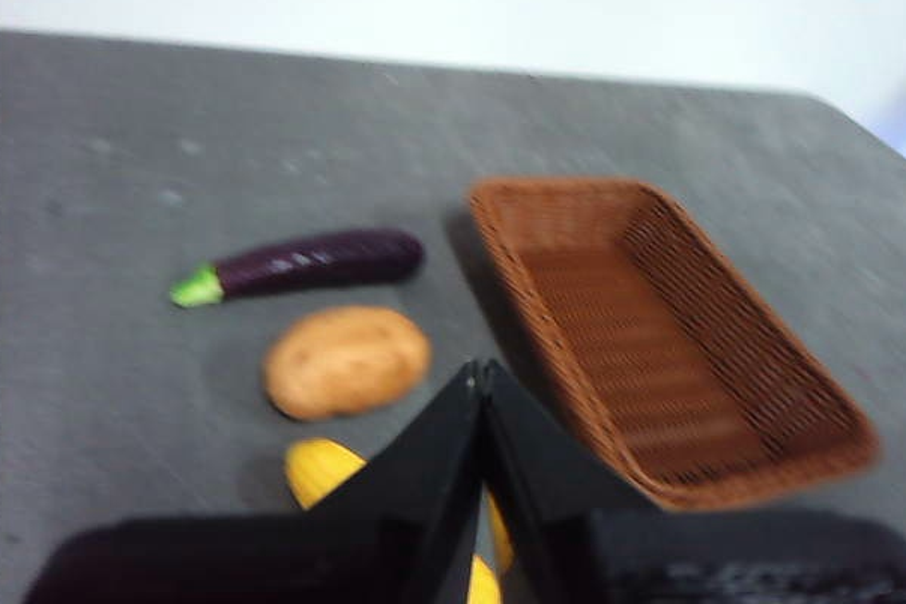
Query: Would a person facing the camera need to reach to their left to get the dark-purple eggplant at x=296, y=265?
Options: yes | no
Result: no
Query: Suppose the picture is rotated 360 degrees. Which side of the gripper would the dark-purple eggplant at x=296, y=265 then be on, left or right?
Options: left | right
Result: left
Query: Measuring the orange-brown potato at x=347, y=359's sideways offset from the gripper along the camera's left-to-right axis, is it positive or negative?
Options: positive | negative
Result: negative
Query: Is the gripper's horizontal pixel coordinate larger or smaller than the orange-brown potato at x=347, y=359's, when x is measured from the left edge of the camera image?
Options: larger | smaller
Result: larger
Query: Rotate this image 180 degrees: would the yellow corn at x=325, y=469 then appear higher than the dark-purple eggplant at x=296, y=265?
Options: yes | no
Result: yes
